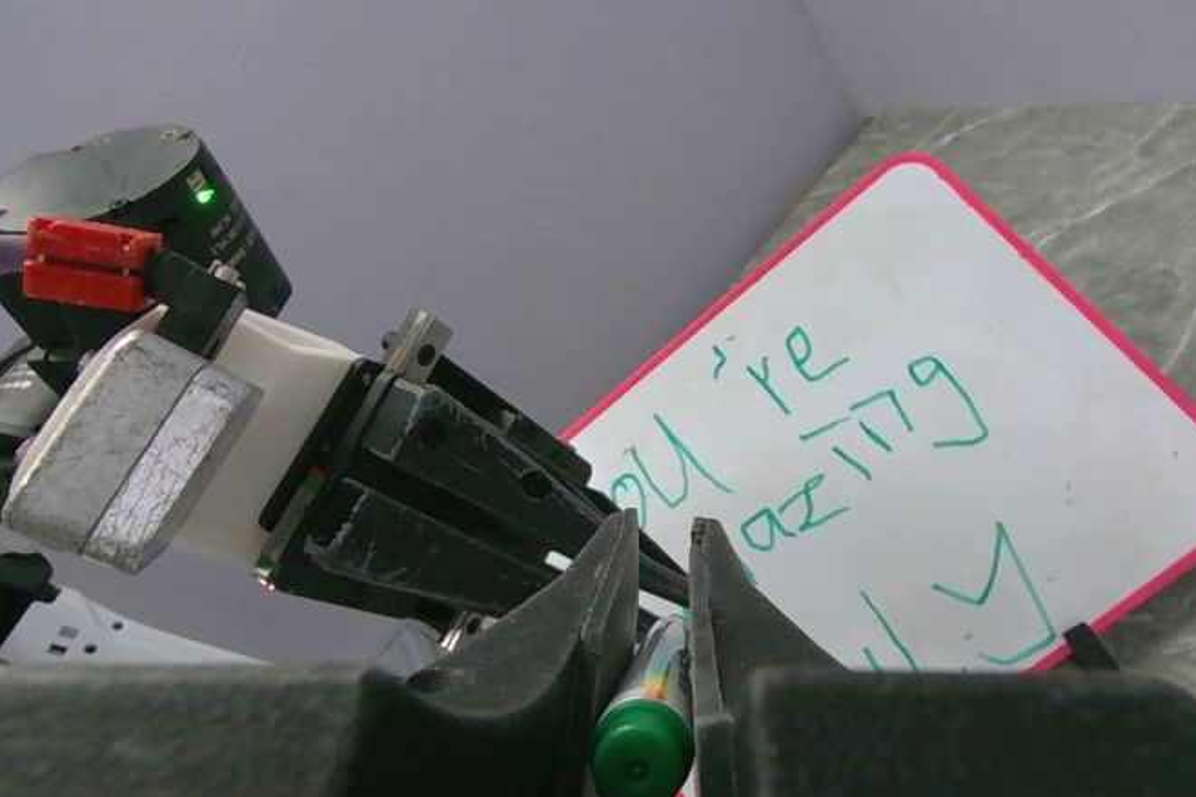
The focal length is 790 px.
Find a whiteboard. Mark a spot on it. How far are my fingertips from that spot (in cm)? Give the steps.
Where the fingertips would meet: at (666, 532), depth ~ 14.9 cm
Whiteboard: at (963, 477), depth ~ 43.0 cm
Forward = object depth - fingertip depth = 43.0 - 14.9 = 28.1 cm
Right of the fingertips ~ 15.1 cm
Down from the fingertips ~ 0.6 cm
Straight-line distance = sqrt(forward**2 + right**2 + down**2) = sqrt(28.1**2 + 15.1**2 + 0.6**2) = 31.9 cm
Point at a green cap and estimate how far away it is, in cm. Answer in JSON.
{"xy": [641, 754], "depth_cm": 8.3}
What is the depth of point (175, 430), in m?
0.146
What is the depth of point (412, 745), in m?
0.041
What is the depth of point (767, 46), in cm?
84.6
